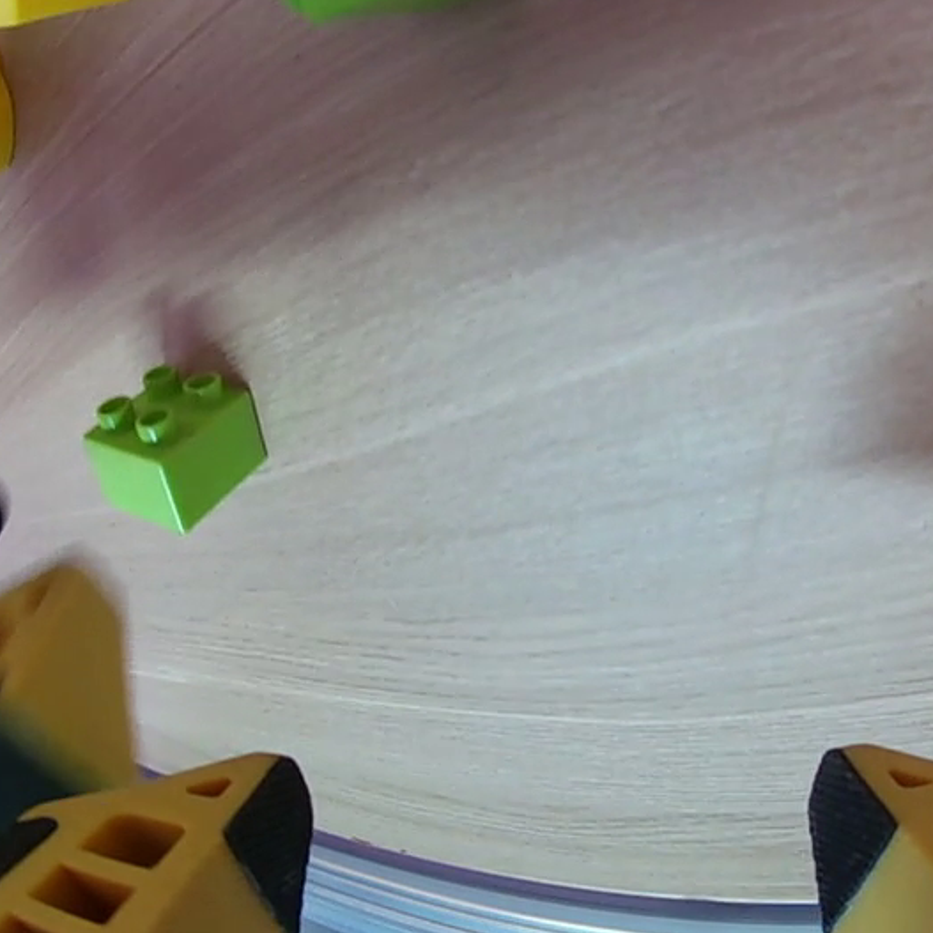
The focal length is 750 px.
Input: Need to align with the green lego at [174, 447]: what's my horizontal and vertical correction (m)?
Output: left by 0.080, up by 0.018
Input: How far in front of the tool tip does the green lego at [174, 447] sit along the gripper's axis, ignoring sideways offset (m)? Leave out the unit.
Output: 0.065
